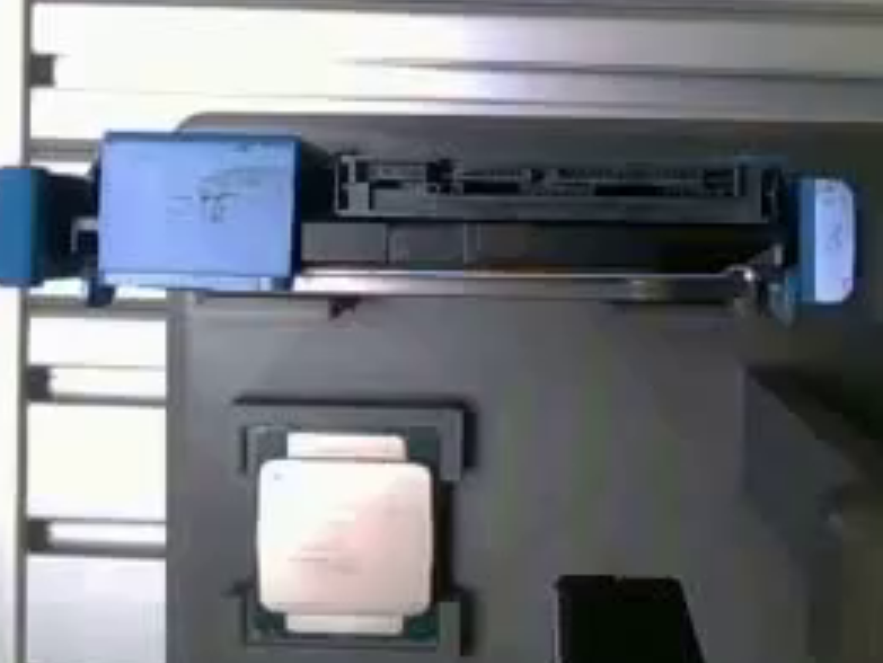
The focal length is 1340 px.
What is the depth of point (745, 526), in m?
0.330
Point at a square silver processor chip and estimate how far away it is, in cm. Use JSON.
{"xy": [340, 526], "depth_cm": 31.9}
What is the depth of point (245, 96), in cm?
33.8
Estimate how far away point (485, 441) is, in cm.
33.1
